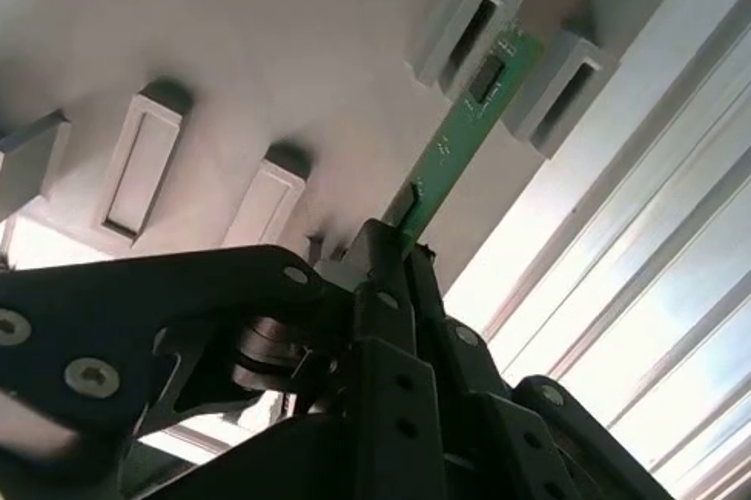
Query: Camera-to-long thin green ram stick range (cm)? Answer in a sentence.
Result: The long thin green ram stick sits about 14.9 cm away.
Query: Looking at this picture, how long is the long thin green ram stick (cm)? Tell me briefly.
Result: 5.7 cm.
